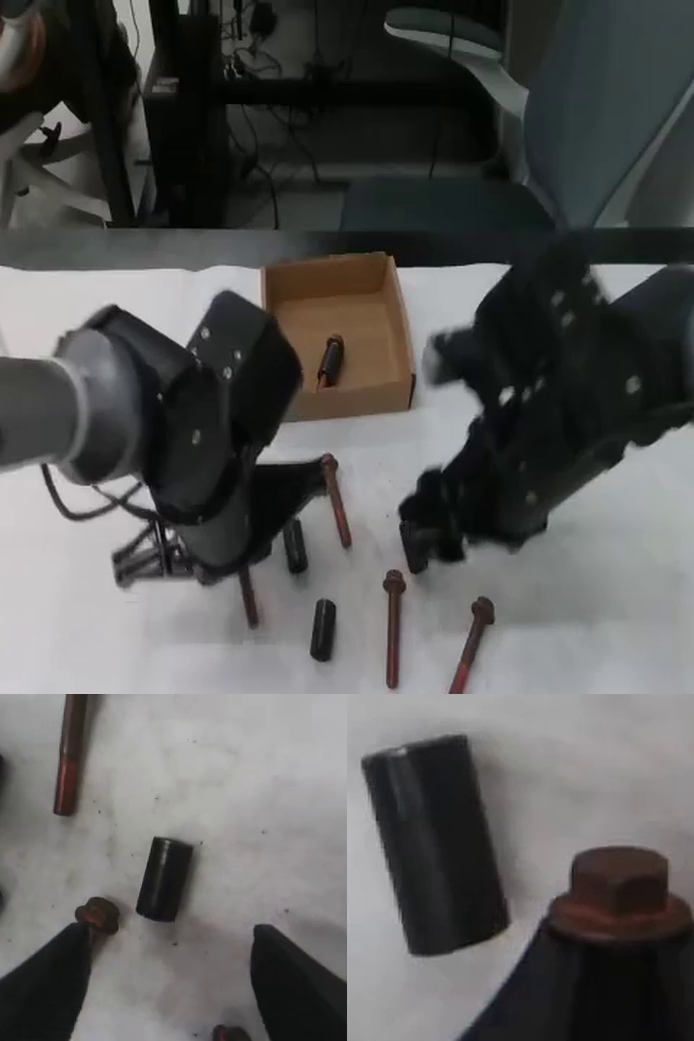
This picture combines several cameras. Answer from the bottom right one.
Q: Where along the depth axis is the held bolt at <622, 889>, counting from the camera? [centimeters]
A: 10.4
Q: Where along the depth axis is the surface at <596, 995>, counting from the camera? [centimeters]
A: 10.7
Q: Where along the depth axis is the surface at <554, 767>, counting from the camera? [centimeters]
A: 14.8
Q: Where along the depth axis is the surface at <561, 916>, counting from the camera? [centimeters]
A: 11.1
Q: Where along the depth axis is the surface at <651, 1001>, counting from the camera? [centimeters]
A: 10.3
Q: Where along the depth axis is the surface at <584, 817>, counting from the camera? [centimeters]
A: 15.0
